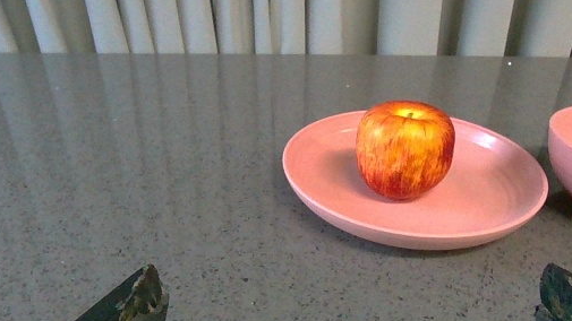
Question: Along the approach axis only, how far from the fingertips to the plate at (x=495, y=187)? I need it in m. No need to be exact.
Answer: 0.22

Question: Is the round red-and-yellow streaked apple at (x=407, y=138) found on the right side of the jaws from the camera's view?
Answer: Yep.

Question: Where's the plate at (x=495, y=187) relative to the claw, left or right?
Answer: right

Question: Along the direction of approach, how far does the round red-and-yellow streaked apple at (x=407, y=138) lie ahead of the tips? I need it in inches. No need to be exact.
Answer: 7

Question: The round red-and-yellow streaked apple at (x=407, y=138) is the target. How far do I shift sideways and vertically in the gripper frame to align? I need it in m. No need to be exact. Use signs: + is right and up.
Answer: 0.06, -0.06

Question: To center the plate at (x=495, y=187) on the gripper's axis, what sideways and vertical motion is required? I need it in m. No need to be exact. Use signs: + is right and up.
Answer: 0.14, -0.11

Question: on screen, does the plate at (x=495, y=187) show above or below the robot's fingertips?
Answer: Above.

